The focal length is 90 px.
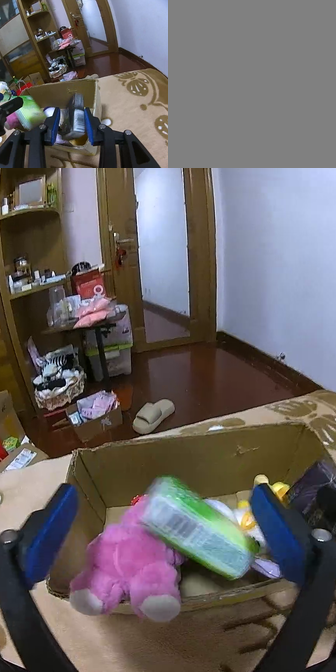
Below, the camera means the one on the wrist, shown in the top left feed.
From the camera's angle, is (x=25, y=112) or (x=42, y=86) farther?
(x=42, y=86)

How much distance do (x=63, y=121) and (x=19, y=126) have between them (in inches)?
4.81

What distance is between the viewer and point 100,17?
1464 millimetres

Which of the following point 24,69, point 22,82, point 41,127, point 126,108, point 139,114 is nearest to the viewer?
point 41,127

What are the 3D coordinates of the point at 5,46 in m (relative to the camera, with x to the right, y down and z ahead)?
(-1.232, -0.651, 0.903)

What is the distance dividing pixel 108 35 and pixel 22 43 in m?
1.670

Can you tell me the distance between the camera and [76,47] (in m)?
1.354

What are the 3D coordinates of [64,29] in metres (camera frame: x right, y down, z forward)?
(-0.316, -0.987, 1.345)

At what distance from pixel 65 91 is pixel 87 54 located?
179.0 centimetres

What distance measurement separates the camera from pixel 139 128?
17.3cm

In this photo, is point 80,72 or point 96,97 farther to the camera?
point 80,72

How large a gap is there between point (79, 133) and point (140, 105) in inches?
8.83

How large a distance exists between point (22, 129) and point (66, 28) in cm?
171.3

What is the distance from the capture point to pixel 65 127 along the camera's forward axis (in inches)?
4.09

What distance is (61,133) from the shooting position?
102mm

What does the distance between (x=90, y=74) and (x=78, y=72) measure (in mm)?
203

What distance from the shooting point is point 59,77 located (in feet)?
3.888

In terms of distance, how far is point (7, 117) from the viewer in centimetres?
12.0

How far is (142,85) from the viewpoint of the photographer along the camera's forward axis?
0.947 feet

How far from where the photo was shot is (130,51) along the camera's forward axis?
149.8 centimetres

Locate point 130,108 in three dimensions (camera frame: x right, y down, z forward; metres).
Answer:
(0.141, 0.069, 0.230)

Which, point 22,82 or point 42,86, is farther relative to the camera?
point 22,82

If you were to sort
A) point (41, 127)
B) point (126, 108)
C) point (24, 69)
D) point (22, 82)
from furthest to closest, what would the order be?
point (24, 69) → point (22, 82) → point (126, 108) → point (41, 127)
